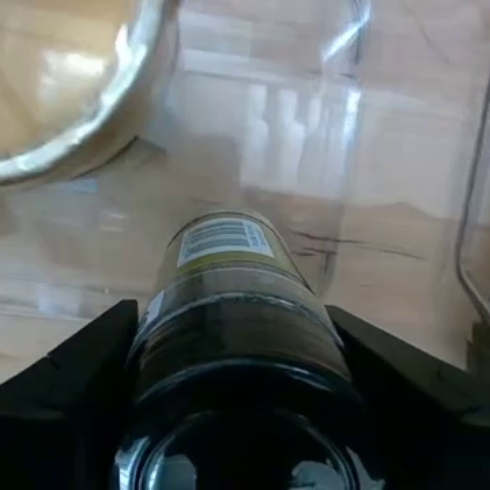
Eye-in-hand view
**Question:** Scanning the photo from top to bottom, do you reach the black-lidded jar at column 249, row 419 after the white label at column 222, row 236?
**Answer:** yes

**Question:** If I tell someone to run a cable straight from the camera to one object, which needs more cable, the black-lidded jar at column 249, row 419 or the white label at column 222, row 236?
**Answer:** the white label

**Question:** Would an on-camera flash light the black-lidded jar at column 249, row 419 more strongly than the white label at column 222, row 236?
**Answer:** yes

